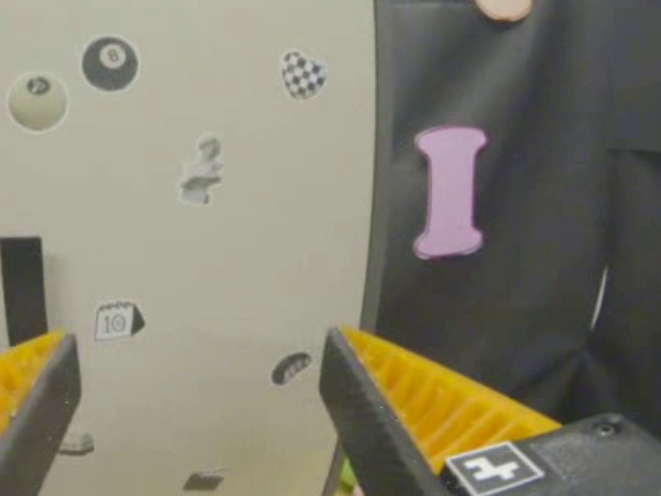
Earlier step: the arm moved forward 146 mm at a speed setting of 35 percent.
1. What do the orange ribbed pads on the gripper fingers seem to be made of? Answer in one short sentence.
They seem to be made of a flexible rubber or soft plastic.
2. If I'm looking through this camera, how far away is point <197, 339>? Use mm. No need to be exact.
424 mm
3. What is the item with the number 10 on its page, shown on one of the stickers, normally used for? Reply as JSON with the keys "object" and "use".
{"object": "calendar", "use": "keeping track of dates"}
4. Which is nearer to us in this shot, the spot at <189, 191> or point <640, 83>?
the spot at <189, 191>
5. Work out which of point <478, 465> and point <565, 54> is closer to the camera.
point <478, 465>
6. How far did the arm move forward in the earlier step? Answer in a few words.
146 mm
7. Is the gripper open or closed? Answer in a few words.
It is open.
